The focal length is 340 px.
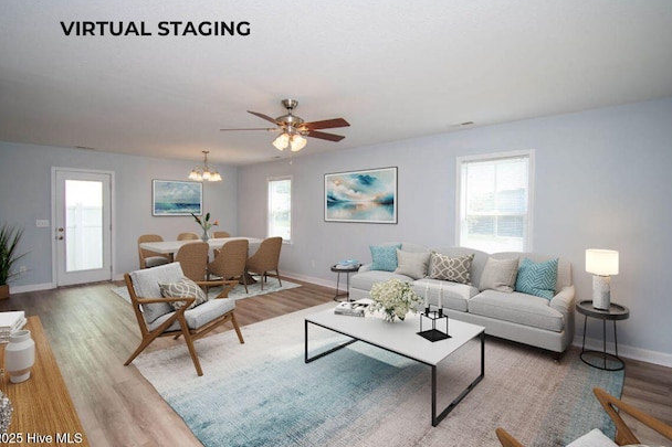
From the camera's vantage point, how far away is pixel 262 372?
2859 mm

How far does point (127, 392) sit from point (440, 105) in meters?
3.75

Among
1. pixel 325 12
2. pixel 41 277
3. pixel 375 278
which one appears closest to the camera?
pixel 325 12

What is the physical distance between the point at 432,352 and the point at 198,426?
1608mm

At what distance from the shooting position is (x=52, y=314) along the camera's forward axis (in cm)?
444

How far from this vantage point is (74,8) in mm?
1811

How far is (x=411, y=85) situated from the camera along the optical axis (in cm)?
291

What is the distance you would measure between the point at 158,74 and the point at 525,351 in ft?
13.7

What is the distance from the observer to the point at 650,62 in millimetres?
2428

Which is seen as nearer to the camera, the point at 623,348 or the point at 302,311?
the point at 623,348

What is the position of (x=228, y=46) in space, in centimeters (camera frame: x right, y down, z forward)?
(-71, -117, 221)

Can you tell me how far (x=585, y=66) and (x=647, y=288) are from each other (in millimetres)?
2275

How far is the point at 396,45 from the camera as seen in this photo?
2214mm

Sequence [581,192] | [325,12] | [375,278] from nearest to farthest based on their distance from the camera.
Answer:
1. [325,12]
2. [581,192]
3. [375,278]

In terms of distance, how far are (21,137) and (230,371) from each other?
5.09 m

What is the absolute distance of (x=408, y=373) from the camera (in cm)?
286

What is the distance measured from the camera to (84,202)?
6.19 meters

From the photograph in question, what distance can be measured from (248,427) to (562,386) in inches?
94.9

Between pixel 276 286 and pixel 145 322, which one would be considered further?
pixel 276 286

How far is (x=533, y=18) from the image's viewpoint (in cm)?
189

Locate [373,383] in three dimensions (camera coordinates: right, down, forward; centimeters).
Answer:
(30, 128, 269)

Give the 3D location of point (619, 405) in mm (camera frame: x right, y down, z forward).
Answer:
(1195, 768, 1421)

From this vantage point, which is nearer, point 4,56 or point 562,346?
point 4,56
